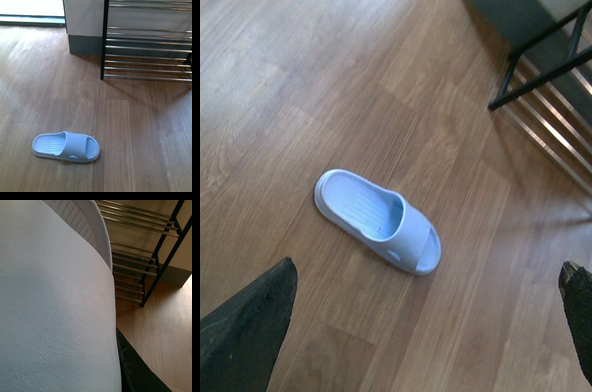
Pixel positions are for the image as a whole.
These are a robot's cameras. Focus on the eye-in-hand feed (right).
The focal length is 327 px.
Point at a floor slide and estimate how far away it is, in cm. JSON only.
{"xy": [377, 221], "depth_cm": 53.5}
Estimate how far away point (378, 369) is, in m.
0.512
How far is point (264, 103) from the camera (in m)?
0.496
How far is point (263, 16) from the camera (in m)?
0.516
